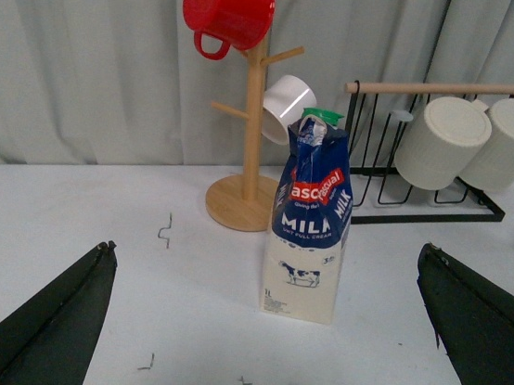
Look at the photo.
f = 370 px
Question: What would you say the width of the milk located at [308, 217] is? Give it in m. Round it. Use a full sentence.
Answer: The real-world width of the milk located at [308, 217] is close to 0.07 metres.

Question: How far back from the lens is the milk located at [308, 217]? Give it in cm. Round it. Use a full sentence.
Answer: From the viewpoint of this photo, the milk located at [308, 217] is 30 centimetres away.

